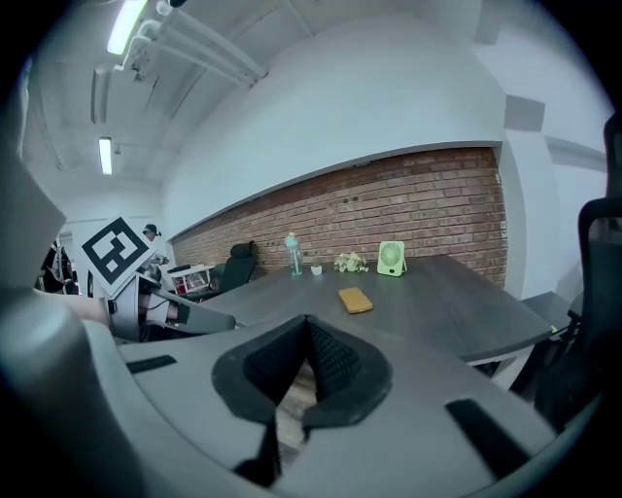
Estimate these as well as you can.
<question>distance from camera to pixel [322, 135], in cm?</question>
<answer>86.9 cm.</answer>
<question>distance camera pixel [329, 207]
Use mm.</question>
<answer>Roughly 1064 mm from the viewpoint.</answer>
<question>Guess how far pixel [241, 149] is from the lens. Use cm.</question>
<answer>122.8 cm or so.</answer>
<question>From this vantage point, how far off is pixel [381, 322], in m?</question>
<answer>Roughly 0.333 m from the viewpoint.</answer>
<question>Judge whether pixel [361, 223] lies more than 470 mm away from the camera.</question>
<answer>Yes</answer>
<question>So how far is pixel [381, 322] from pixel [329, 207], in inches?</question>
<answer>Roughly 34.6 in in a straight line.</answer>
